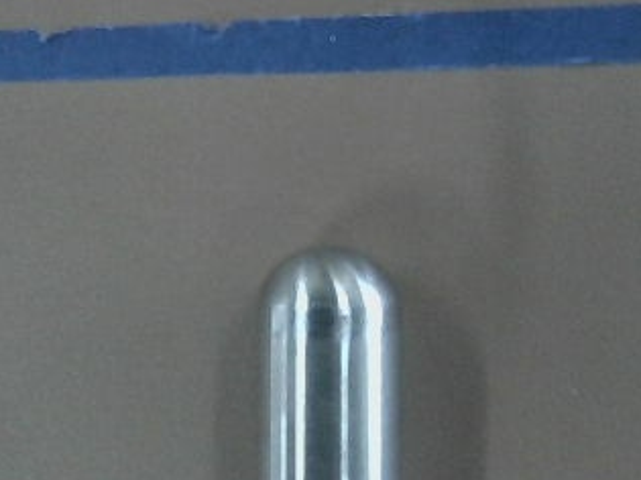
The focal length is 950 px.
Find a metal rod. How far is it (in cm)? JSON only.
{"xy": [332, 314], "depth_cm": 16.5}
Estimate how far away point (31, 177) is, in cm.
18.3
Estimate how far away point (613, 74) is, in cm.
15.9
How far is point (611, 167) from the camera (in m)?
0.160
